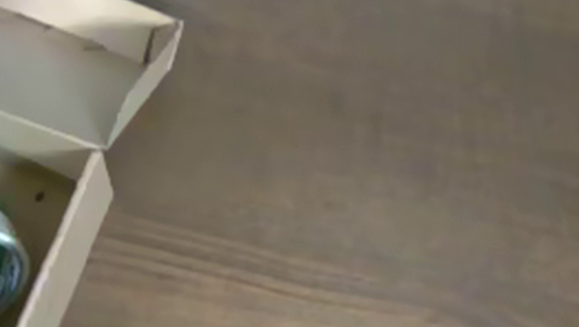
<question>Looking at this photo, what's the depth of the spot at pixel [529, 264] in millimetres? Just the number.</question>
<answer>552</answer>
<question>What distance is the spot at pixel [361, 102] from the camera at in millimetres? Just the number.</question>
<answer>571</answer>
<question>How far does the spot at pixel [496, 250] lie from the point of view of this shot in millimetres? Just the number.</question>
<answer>550</answer>
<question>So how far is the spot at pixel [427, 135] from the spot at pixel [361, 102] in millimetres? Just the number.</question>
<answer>60</answer>
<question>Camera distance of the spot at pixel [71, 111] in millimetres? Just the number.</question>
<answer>448</answer>
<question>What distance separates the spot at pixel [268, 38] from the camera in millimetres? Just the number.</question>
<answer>575</answer>
